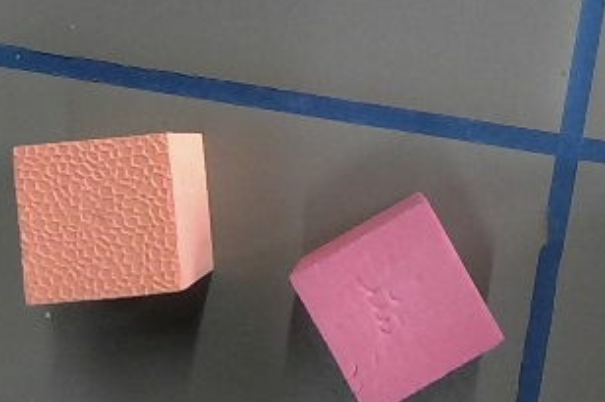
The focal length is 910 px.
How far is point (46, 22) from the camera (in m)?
0.40
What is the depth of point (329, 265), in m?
0.34
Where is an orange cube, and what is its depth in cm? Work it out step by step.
Position in the image: (112, 210)
Edge pixels: (107, 140), (121, 296)
Size in the image = sqrt((121 - 107)**2 + (296 - 140)**2) = 157 px
Physical size ~ 5.9 cm
Distance = focal length * physical size / size in the image = 910 * 5.9 / 157 = 34.2 cm
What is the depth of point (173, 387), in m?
0.40
